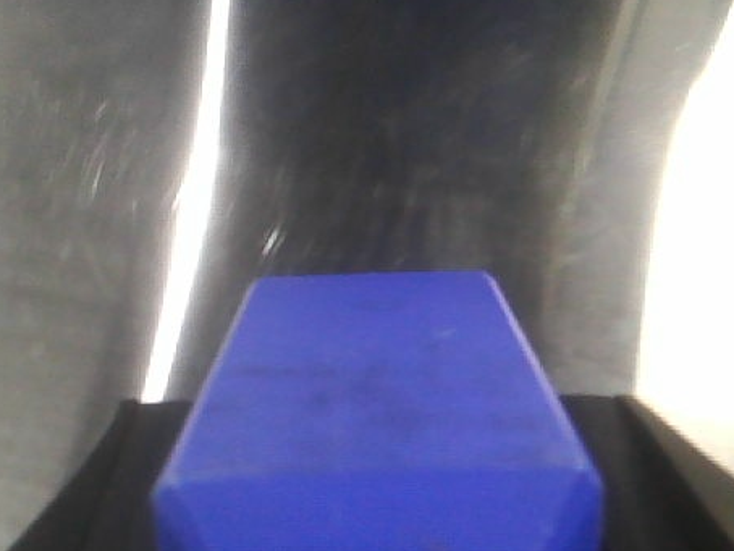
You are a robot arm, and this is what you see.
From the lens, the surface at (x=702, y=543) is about 0.078 meters away.
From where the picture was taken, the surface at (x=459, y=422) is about 0.079 meters away.
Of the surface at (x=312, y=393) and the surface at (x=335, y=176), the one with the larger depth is the surface at (x=335, y=176).
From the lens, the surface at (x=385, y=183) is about 0.269 meters away.
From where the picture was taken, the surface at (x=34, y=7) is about 0.288 meters away.
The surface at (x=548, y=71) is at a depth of 0.279 meters.
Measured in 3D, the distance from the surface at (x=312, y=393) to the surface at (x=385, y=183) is 0.188 meters.
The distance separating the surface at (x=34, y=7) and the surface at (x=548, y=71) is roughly 0.186 meters.
